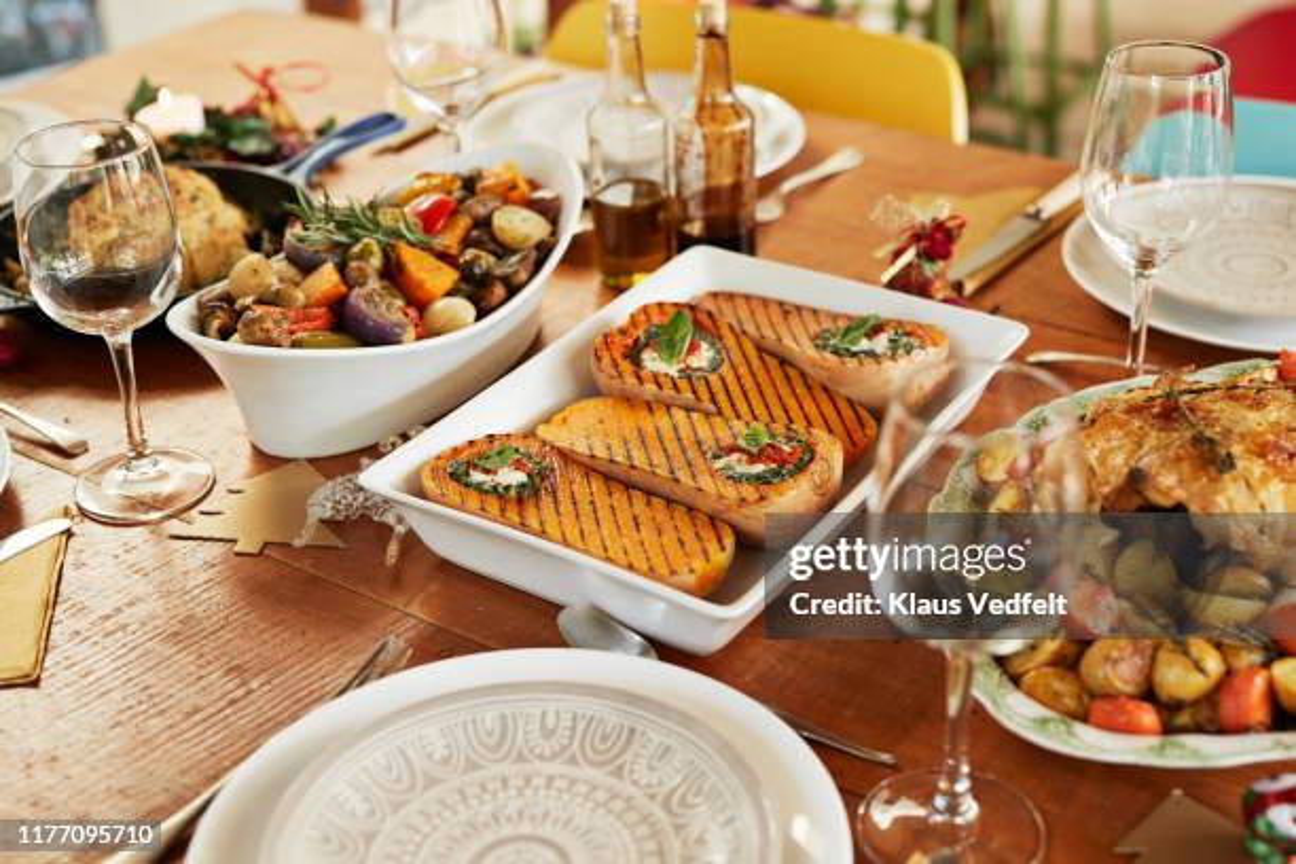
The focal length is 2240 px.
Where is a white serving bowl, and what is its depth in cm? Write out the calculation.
Pixel: (384, 373)
Edges: (248, 433), (579, 217)
Size in pixels = √((579 - 248)² + (433 - 217)²) = 395 px
Physical size ≈ 21.2 cm
Depth = focal length × physical size / size in pixels = 2240 × 21.2 / 395 = 120.2 cm
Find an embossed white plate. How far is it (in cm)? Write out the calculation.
Pixel: (583, 90)
Edges: (473, 115), (803, 123)
Size in pixels = √((803 - 473)² + (123 - 115)²) = 330 px
Physical size ≈ 23.6 cm
Depth = focal length × physical size / size in pixels = 2240 × 23.6 / 330 = 160.2 cm
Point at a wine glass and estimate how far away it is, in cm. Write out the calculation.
Pixel: (109, 286)
Edges: (79, 121), (151, 519)
Size in pixels = √((151 - 79)² + (519 - 121)²) = 404 px
Physical size ≈ 20.7 cm
Depth = focal length × physical size / size in pixels = 2240 × 20.7 / 404 = 114.8 cm
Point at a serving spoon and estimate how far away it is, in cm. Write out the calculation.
Pixel: (634, 644)
Edges: (562, 615), (892, 763)
Size in pixels = √((892 - 562)² + (763 - 615)²) = 362 px
Physical size ≈ 17.1 cm
Depth = focal length × physical size / size in pixels = 2240 × 17.1 / 362 = 105.8 cm
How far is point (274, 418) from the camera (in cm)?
119.9
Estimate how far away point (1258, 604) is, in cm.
102.5
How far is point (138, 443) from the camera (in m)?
1.215
